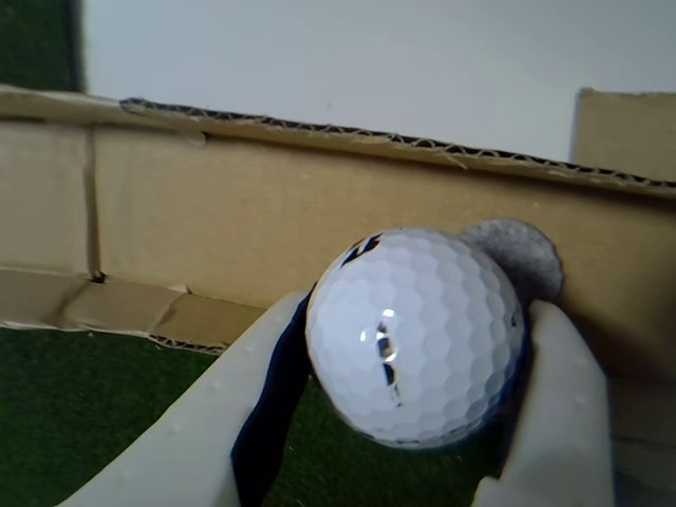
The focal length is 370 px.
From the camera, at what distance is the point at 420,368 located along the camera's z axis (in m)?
0.078

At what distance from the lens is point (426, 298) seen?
3.17 inches

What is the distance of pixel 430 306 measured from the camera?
80 millimetres

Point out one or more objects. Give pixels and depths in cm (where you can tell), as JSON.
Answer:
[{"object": "golf ball", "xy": [413, 334], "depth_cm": 7.9}, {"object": "cardboard wall", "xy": [210, 202]}]

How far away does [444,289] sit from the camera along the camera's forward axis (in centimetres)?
8.1

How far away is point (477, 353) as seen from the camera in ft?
0.260
